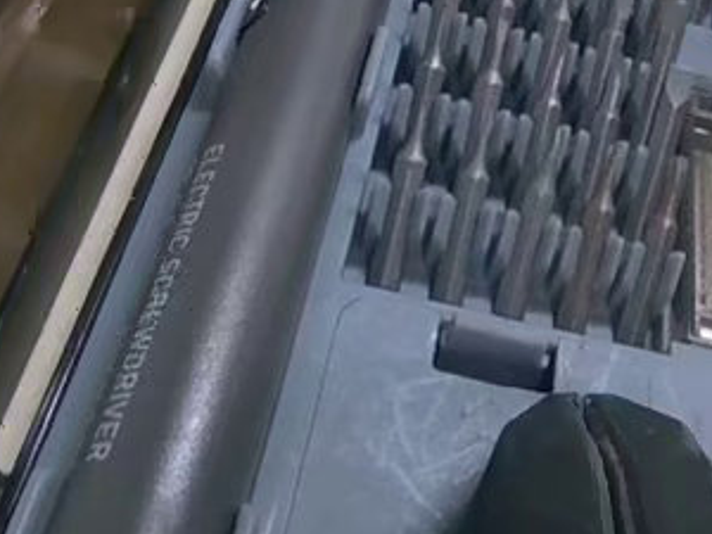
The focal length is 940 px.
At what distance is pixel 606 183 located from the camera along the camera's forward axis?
123 mm

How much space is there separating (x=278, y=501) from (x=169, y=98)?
66 millimetres

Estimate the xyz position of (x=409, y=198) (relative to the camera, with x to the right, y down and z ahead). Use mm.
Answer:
(7, -8, 117)

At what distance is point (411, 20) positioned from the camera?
0.138 m

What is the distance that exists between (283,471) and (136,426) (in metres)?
0.015

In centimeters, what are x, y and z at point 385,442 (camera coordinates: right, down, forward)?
(0.3, 1.9, 9.8)

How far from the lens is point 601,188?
12.2cm

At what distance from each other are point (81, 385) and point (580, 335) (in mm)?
56

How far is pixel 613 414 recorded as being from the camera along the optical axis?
86 millimetres

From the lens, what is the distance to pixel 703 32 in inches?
5.90

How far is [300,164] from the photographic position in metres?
0.114

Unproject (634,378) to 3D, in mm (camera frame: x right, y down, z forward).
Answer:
(33, 13, 107)

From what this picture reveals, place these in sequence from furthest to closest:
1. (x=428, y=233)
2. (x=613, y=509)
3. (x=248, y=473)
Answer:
(x=428, y=233)
(x=248, y=473)
(x=613, y=509)

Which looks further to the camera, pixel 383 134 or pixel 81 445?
pixel 383 134

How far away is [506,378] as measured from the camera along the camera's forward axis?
0.108 metres

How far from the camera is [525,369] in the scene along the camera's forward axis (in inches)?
4.26

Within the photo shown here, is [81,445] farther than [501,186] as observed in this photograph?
No

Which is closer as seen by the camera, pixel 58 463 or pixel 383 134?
pixel 58 463

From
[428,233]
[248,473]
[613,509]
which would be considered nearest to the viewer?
[613,509]

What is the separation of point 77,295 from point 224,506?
0.038 m

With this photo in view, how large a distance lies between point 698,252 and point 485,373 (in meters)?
0.037

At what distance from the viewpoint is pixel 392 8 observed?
139 mm
